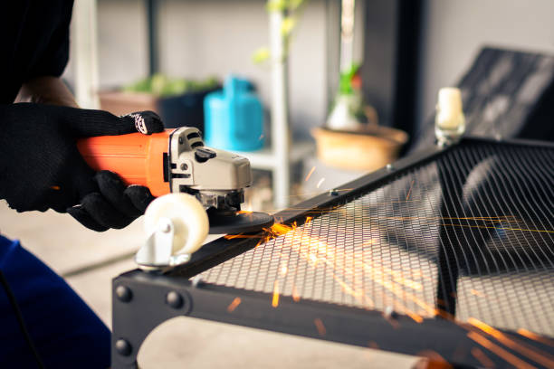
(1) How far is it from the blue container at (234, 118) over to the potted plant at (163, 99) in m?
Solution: ~0.26 m
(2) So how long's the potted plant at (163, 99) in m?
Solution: It comes to about 0.37 m.
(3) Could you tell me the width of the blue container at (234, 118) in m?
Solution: Something like 0.22 m.
